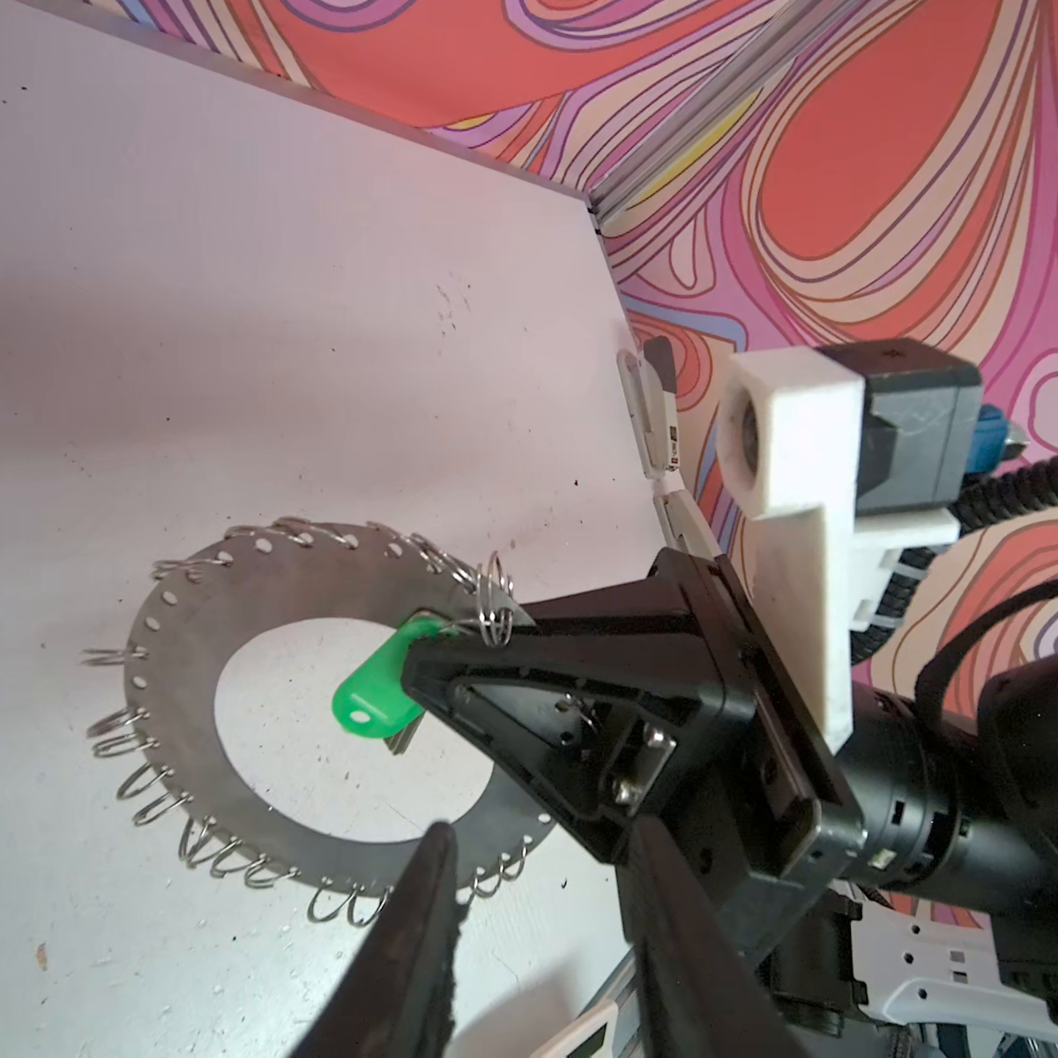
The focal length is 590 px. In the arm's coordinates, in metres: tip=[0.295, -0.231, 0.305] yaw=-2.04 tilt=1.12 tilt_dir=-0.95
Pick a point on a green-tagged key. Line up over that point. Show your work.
Green-tagged key: at (378, 711)
Spot straight below the gripper: (122, 840)
Error right in the picture ~ 0.013 m
Error up in the picture ~ 0.032 m
Picture right, in the arm's axes = (cos(yaw), sin(yaw)) = (cos(-2.04), sin(-2.04)) = (-0.452, -0.892)
Picture up, in the arm's axes = (-sin(yaw), cos(yaw)) = (0.892, -0.452)
Move = error right * picture right + error up * picture up = 0.013 * (-0.452, -0.892) + 0.032 * (0.892, -0.452) = (0.023, -0.026) m
Target = tip + move = (0.295, -0.231) + (0.023, -0.026) = (0.318, -0.257) m
Distance to move = sqrt(0.023**2 + (-0.026)**2) = 0.035 m
Lined up to begin with (within 0.02 m)? 0.035 >= 0.02, so no
